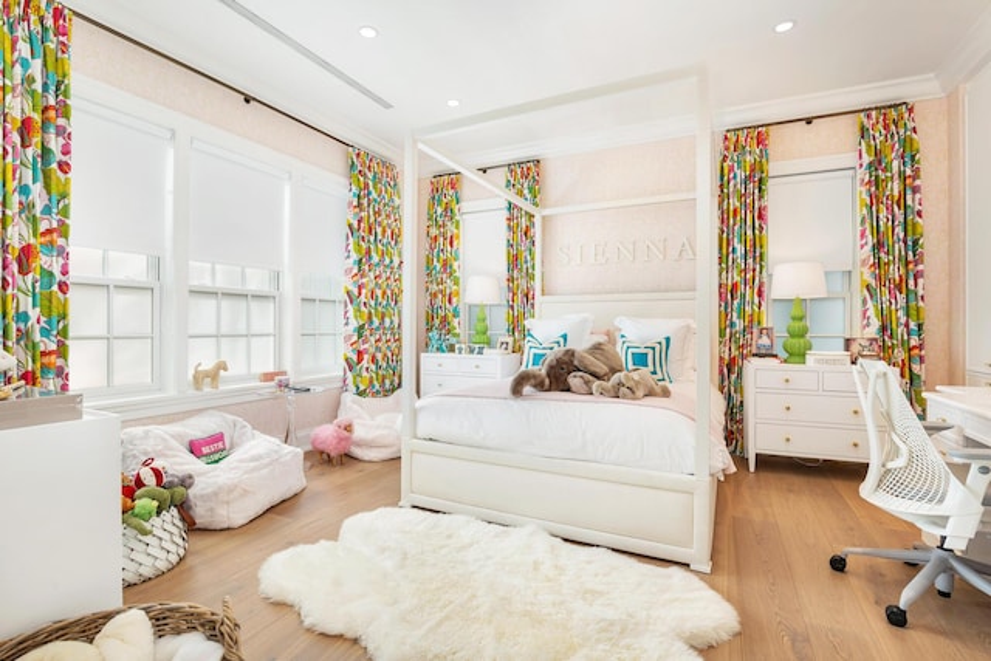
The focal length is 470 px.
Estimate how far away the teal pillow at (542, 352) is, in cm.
355.5
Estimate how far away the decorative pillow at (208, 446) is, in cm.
274.8
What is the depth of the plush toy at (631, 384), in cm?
232.0
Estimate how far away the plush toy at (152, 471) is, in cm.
209.8
